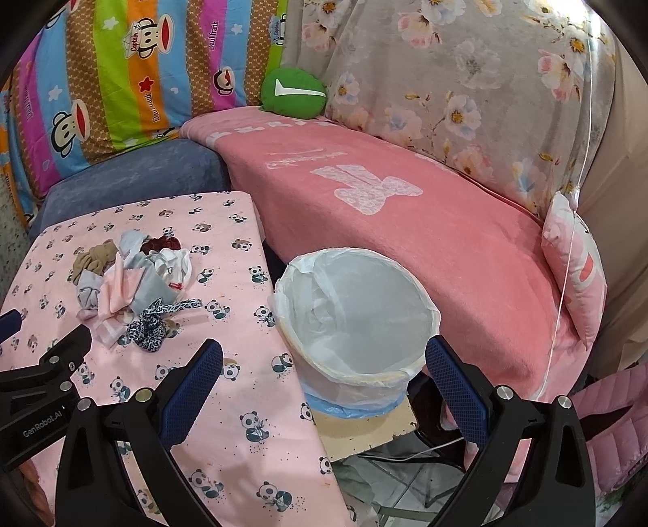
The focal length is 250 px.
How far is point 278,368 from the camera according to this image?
0.276 meters

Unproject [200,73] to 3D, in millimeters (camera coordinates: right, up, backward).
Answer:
(-537, 852, -719)

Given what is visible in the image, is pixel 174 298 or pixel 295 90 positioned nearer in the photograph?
pixel 174 298

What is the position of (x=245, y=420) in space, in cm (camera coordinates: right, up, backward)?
(-8.5, -15.6, -22.4)

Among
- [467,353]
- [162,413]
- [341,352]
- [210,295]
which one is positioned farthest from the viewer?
[341,352]

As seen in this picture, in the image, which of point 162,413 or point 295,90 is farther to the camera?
point 295,90

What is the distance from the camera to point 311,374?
28.8cm

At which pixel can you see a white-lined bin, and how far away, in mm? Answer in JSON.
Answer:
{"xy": [356, 313], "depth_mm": 515}

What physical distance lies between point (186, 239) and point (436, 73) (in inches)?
39.36

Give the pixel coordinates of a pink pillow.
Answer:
(574, 275)

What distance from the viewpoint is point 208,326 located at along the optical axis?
0.297 metres

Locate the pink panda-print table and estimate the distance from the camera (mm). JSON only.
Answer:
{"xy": [227, 438], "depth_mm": 205}

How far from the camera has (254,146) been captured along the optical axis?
0.679m

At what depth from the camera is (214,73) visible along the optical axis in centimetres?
77.0

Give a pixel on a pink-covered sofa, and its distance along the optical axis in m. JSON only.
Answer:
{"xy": [405, 211], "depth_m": 0.522}

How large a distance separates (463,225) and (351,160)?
37.3cm

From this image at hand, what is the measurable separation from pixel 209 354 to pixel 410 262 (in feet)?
1.236

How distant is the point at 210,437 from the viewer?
20.0cm

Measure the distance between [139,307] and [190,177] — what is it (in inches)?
23.66

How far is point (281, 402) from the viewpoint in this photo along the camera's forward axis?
0.246 metres

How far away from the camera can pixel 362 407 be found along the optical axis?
306mm

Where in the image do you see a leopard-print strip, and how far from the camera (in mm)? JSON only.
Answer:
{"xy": [155, 320], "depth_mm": 257}
